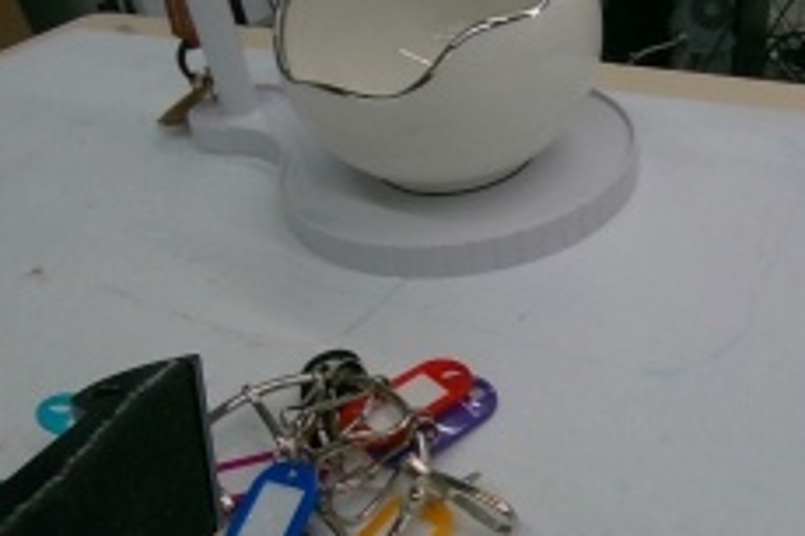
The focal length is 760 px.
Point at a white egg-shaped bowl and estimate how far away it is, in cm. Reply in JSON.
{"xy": [393, 40], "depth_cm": 35.4}
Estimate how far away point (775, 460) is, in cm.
22.0
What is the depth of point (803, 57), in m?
1.89
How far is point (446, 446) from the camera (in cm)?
23.7
